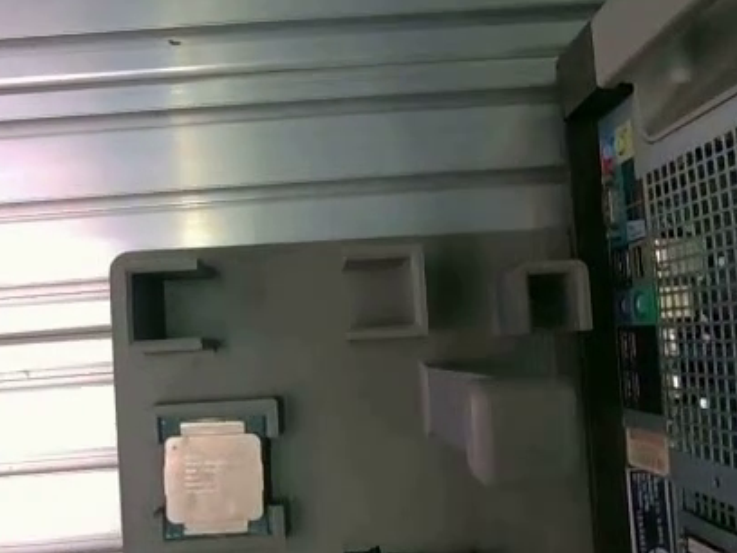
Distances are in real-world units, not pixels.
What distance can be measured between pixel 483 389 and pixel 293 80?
0.676ft

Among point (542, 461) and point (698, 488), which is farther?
point (698, 488)

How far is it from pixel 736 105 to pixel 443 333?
0.507ft

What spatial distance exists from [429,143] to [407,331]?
10.2cm

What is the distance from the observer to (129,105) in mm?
340

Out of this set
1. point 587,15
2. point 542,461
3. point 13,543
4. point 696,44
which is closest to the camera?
point 542,461

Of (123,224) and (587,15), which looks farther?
(587,15)

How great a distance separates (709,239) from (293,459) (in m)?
0.195

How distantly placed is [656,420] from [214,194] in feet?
0.721

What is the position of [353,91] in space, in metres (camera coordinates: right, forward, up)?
(-0.008, 0.348, 0.089)

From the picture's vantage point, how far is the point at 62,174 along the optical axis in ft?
1.098

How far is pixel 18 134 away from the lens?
33.5 centimetres

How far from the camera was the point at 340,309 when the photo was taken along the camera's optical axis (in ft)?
1.087

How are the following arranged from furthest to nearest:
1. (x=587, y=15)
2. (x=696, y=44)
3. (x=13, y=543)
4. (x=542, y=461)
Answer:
(x=587, y=15) → (x=13, y=543) → (x=696, y=44) → (x=542, y=461)

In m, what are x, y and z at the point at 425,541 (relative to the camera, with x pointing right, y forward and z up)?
(0.026, 0.325, -0.122)

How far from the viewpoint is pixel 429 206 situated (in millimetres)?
344

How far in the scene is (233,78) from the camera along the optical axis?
13.56 inches

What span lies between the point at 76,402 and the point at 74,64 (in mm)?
161

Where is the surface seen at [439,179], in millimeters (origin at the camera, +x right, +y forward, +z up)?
(34, 347, 46)

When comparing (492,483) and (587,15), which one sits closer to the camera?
(492,483)

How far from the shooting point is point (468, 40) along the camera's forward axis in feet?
1.159

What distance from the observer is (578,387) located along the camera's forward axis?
1.105 feet

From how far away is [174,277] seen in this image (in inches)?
12.45
